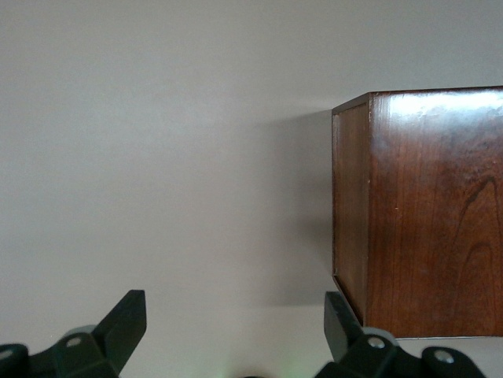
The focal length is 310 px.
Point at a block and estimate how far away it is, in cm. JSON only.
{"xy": [418, 153], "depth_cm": 39.0}
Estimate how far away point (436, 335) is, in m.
0.430
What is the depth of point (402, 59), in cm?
57.0
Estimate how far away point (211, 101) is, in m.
0.591
